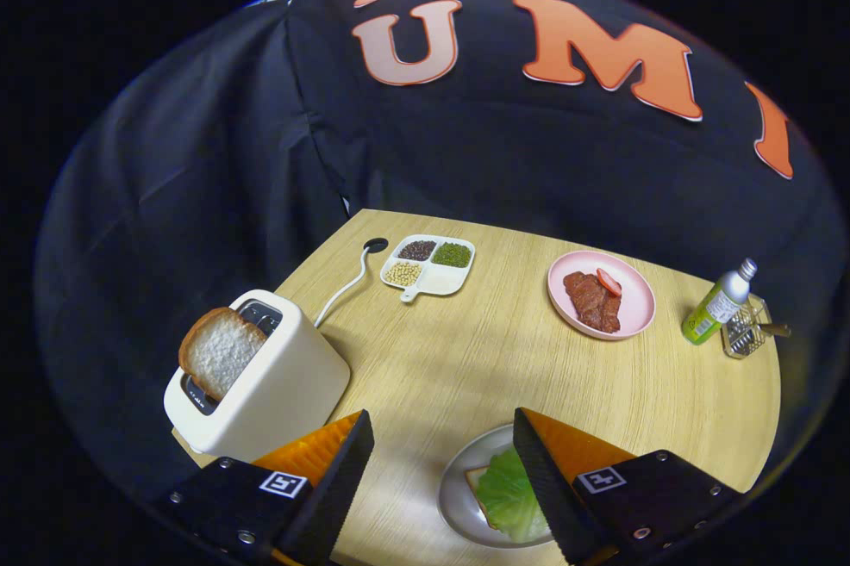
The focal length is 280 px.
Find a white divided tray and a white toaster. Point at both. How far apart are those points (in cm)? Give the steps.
White divided tray: pixel (440, 279), depth ≈ 48.0 cm
White toaster: pixel (284, 395), depth ≈ 23.9 cm
Offset across the image ≈ 21.8 cm
Depth offset = 48.0 - 23.9 = 24.1 cm
Distance = √(offset across the image² + depth offset²) = √(21.8² + 24.1²) = 32.5 cm
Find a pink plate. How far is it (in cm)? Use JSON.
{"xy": [583, 260], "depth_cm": 48.6}
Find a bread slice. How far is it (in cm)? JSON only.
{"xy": [222, 342], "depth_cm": 20.3}
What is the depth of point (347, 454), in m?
0.10
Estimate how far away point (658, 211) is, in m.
0.44
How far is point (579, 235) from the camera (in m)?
0.60
